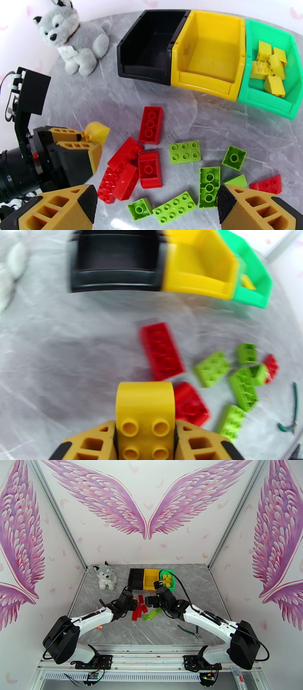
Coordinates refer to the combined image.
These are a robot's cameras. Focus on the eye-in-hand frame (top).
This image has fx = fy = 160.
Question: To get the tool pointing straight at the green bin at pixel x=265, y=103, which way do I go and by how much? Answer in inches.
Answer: Approximately 6.9 inches to the right and 0.2 inches up.

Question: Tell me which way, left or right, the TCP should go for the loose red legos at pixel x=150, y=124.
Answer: Easy: left.

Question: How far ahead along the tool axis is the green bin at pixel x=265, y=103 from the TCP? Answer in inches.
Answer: 5.5 inches along the approach axis.

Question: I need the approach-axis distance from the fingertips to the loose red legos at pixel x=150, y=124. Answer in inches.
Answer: Something like 7.2 inches.

